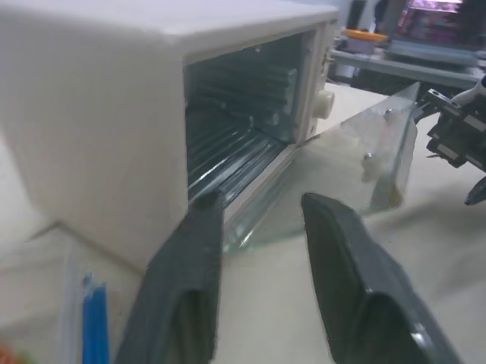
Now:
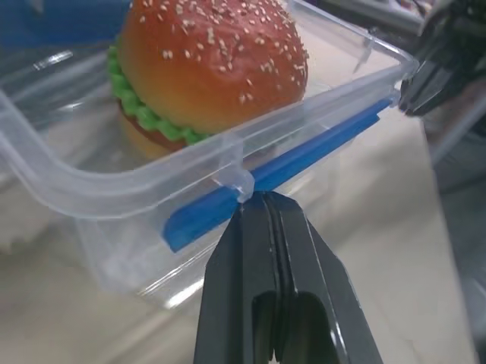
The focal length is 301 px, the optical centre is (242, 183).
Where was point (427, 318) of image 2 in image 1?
out of view
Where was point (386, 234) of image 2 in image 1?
[472, 310]
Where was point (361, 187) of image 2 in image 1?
[443, 264]
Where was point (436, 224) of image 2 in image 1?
out of view
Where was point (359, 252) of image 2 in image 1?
[444, 323]
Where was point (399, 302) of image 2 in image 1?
out of view
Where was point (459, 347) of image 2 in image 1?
out of view
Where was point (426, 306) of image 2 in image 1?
out of view
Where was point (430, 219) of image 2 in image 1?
out of view
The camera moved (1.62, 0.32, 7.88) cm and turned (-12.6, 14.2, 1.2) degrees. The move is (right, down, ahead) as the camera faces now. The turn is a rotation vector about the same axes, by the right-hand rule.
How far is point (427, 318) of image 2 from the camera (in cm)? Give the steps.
In image 1: out of view, so can't triangulate
Depth ≈ 18.6 cm
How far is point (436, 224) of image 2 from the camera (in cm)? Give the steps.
In image 1: out of view, so can't triangulate
Depth ≈ 24.5 cm
